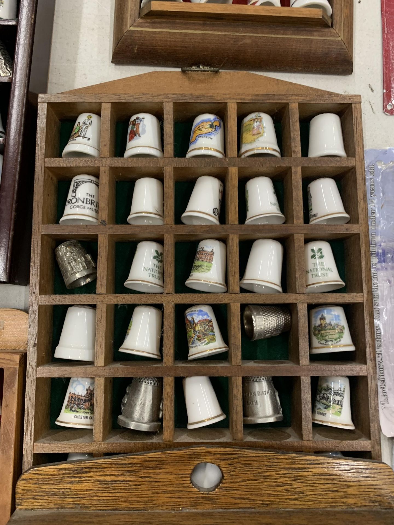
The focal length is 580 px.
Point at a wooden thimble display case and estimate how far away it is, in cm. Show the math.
Position in the image: (178, 264)
Edge pixels: (191, 75), (203, 443)
Apparent span = sqrt((203 - 191)^2 + (443 - 75)^2) = 368 px
Real span: about 17.9 cm
Depth = focal length * real span / apparent span = 580 * 17.9 / 368 = 28.2 cm
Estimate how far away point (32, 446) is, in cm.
26.4
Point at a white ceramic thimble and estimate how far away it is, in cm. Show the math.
Position in the image: (78, 334)
Edge pixels: (73, 359), (84, 305)
Apparent span = sqrt((84 - 73)^2 + (359 - 305)^2) = 55 px
Real span: about 2.7 cm
Depth = focal length * real span / apparent span = 580 * 2.7 / 55 = 28.5 cm
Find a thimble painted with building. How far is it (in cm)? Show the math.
Position in the image: (203, 332)
Edge pixels: (197, 304), (208, 355)
Apparent span = sqrt((208 - 197)^2 + (355 - 304)^2) = 52 px
Real span: about 2.5 cm
Depth = focal length * real span / apparent span = 580 * 2.5 / 52 = 27.9 cm
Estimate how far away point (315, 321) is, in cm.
28.7
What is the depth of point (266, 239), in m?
0.288
